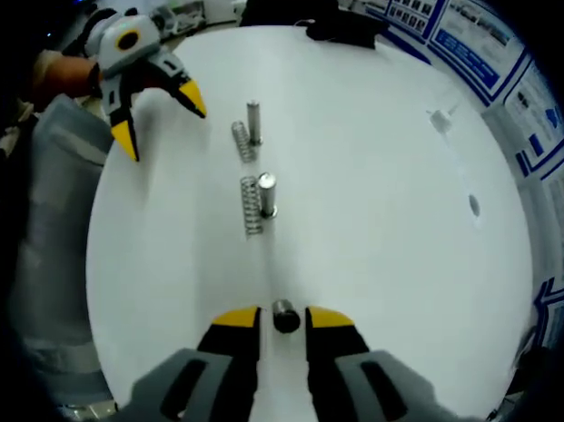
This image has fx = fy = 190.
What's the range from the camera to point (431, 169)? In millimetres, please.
215 millimetres from the camera.

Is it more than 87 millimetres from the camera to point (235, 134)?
yep

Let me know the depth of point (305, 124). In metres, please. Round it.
About 0.22 metres.

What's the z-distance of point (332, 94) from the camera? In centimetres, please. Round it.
Looks like 25 centimetres.

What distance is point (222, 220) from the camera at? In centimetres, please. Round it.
Around 17 centimetres.

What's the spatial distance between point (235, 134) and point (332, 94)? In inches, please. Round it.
My estimate is 7 inches.

